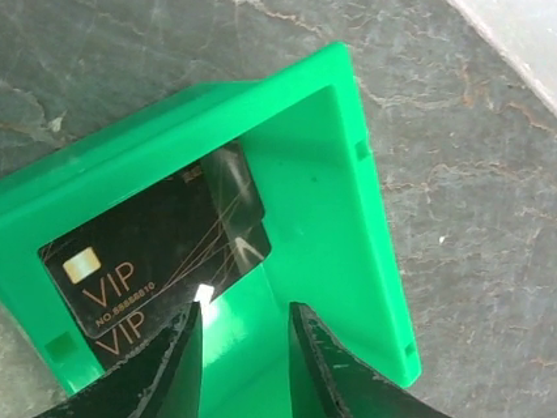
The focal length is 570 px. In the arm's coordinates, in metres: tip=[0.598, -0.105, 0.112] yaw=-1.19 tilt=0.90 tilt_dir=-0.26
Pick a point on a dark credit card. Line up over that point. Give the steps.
Dark credit card: at (168, 248)
Spot straight below the gripper: (132, 267)
Offset right in the picture ≈ 0.015 m
Offset up in the picture ≈ 0.005 m
Picture right, in the arm's axes = (cos(yaw), sin(yaw)) = (cos(-1.19), sin(-1.19)) = (0.372, -0.928)
Picture up, in the arm's axes = (-sin(yaw), cos(yaw)) = (0.928, 0.372)
Move = offset right × picture right + offset up × picture up = 0.015 × (0.372, -0.928) + 0.005 × (0.928, 0.372) = (0.010, -0.012) m
Target = tip + move = (0.598, -0.105) + (0.010, -0.012) = (0.608, -0.117) m
Distance to move = √(0.010² + (-0.012)²) = 0.016 m
Already lined up (within 0.02 m)? 0.016 < 0.02, so yes
